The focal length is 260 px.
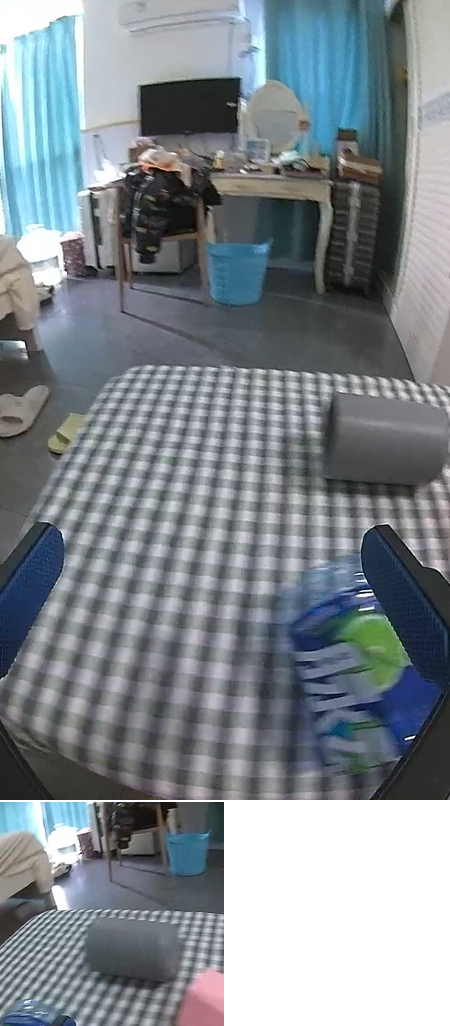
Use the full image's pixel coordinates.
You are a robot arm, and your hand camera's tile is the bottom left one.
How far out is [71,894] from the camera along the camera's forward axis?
2.095 m

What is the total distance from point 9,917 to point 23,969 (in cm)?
165.2

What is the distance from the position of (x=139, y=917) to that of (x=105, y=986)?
16.5 centimetres

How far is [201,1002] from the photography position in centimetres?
19.4

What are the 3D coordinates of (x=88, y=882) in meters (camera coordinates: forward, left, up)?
(2.264, 0.213, 0.274)

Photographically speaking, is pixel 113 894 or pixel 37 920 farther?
pixel 113 894

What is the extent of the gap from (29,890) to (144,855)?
1.311 m

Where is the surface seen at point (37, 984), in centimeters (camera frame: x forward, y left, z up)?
(34.7, 10.8, -9.4)

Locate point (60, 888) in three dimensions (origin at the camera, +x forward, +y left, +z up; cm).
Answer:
(229.1, 46.1, 22.7)

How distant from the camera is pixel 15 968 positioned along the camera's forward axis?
39.2 centimetres

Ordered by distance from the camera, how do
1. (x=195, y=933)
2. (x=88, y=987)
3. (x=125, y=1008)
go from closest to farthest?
(x=125, y=1008) → (x=88, y=987) → (x=195, y=933)

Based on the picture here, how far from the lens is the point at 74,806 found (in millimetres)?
3370

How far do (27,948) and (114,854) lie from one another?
2534 mm

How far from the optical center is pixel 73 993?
0.319 meters

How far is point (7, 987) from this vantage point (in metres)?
0.353

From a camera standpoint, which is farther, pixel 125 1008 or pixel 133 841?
pixel 133 841

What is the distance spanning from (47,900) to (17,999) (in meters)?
1.603

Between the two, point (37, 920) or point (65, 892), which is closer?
point (37, 920)

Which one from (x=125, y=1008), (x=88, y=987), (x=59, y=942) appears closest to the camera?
(x=125, y=1008)

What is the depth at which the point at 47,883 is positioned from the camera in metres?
1.776

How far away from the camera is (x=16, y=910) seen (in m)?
1.844

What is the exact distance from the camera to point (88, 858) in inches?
116.69

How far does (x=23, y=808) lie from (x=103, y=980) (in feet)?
11.849
